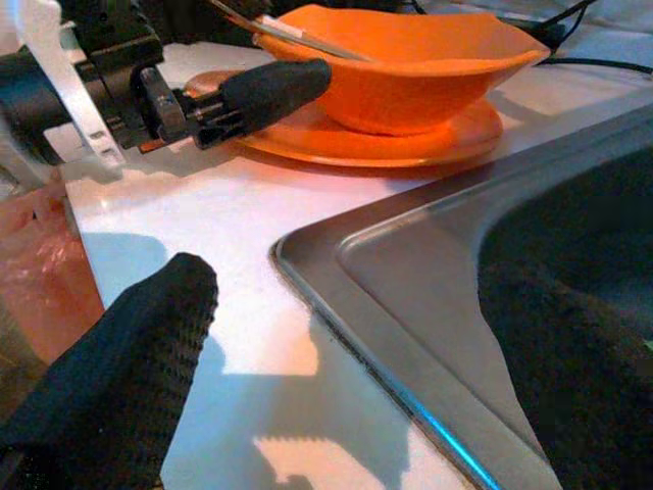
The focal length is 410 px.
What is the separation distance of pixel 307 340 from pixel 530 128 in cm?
26.3

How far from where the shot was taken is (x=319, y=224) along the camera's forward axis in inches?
7.95

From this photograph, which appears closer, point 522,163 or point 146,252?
point 146,252

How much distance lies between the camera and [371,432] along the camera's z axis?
12.3 cm

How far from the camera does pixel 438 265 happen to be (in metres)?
0.183

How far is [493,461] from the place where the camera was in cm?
11.4

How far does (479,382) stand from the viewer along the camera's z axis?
13.5 cm

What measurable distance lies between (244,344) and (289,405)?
0.098ft

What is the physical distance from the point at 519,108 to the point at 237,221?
0.893ft

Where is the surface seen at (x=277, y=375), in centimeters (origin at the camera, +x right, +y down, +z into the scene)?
(-1.8, 4.6, 13.9)

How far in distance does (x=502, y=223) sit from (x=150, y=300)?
0.201 meters

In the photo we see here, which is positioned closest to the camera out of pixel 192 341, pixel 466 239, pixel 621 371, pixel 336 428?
pixel 621 371

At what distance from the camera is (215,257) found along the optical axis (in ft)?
0.613

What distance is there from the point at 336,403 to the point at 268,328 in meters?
0.039

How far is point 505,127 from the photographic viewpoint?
0.316 meters

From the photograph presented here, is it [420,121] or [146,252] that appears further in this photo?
[420,121]

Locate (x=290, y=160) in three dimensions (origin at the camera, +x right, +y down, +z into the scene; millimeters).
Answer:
(-25, -50, 260)

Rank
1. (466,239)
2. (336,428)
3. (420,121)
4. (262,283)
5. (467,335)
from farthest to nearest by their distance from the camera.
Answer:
1. (420,121)
2. (466,239)
3. (262,283)
4. (467,335)
5. (336,428)

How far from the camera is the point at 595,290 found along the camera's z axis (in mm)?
363

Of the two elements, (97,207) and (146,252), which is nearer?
(146,252)

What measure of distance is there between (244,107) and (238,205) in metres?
0.052

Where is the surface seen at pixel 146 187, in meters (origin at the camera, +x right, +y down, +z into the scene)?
(-0.106, -0.031, 0.236)

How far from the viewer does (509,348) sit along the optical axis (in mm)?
88
